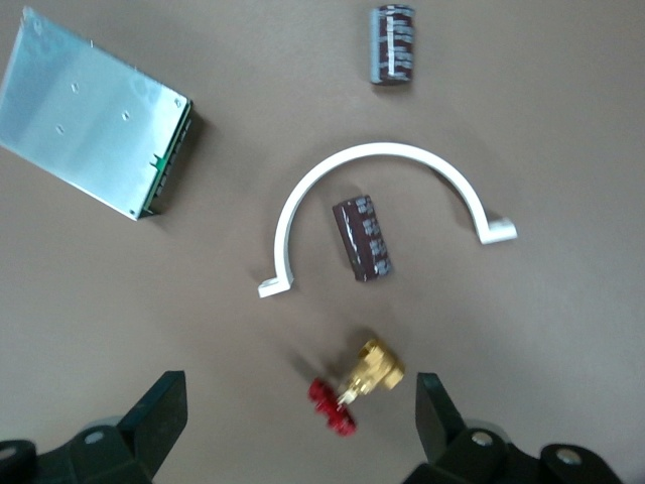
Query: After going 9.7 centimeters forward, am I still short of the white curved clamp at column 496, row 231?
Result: yes
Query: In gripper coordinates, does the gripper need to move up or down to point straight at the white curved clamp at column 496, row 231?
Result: up
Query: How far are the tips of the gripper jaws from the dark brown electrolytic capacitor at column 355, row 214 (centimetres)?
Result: about 15.1 centimeters
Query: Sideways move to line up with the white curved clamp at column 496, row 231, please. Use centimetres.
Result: 13.3 centimeters right
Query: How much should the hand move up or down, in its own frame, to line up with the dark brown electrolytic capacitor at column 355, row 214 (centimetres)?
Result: 7.5 centimeters up
